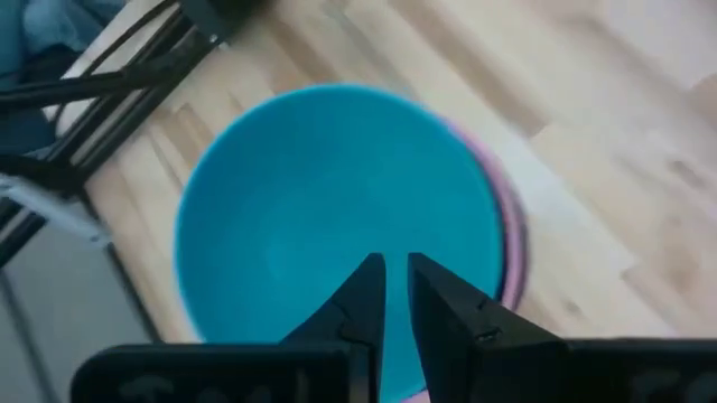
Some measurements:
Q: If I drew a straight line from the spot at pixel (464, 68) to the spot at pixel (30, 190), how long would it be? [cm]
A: 56.7
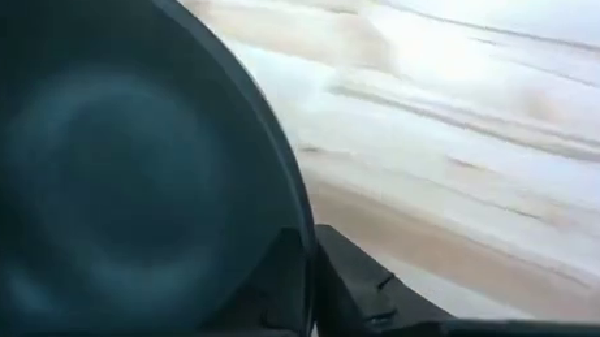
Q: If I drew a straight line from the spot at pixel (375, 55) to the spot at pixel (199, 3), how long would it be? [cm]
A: 18.7
